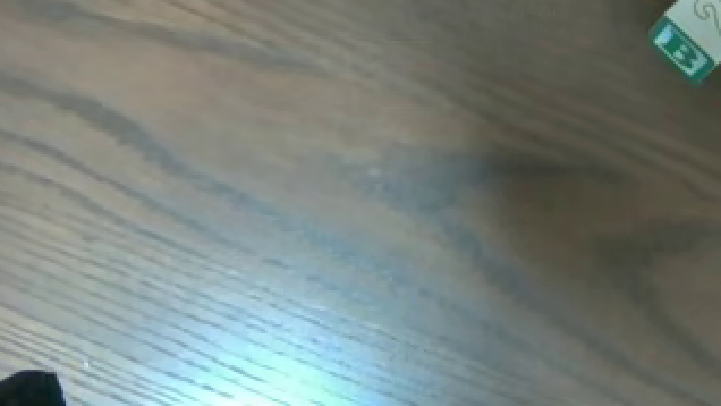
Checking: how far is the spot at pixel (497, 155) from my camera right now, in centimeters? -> It's about 31.8 cm away.
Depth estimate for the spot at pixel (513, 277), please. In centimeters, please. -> The depth is 31.2 cm.
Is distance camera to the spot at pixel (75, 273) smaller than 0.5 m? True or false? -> true
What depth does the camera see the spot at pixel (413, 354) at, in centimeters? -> It's about 31.3 cm away.
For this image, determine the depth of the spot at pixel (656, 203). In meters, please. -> 0.308 m, roughly.
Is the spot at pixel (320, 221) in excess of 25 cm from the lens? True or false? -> true
